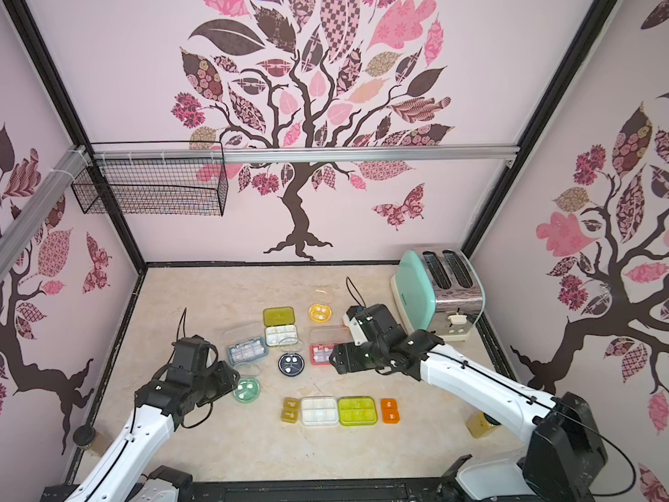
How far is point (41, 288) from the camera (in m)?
0.775
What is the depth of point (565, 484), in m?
0.419
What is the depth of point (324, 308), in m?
1.093
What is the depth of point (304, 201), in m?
1.105
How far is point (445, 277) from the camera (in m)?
0.948
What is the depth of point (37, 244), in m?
0.762
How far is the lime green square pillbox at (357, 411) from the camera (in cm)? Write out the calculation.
Physical span ≈ 10.0 cm
Endpoints: (338, 411), (376, 411)
Span in pixels = 376 - 338 = 38 px
Focal length ≈ 340 px
Distance = focal length · physical span / span in pixels = 340 · 10.0 / 38 = 89.5 cm
